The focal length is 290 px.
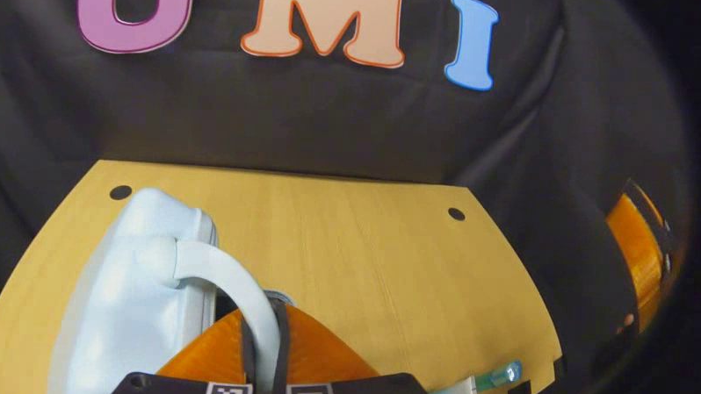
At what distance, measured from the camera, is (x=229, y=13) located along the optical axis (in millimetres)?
360

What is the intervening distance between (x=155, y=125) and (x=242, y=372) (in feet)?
1.952

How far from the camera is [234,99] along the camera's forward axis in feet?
1.581

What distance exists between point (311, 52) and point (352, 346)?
55.2 cm

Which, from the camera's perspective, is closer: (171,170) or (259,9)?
(259,9)

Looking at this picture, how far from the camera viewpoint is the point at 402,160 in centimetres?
69.9

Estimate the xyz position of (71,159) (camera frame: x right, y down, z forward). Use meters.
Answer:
(-0.687, -0.111, 0.440)

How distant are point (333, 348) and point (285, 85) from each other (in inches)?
20.18

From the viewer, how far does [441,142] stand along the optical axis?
68.7 cm

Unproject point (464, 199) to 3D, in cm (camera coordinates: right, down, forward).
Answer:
(33.2, 0.9, 76.7)

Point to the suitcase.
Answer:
(124, 309)

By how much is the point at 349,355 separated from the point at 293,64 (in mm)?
517

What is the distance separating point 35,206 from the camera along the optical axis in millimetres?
422

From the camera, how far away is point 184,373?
6.4cm

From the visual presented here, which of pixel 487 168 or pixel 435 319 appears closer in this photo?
pixel 435 319

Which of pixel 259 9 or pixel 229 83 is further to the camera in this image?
pixel 229 83

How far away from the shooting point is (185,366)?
0.225 ft

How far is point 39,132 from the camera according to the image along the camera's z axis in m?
0.349
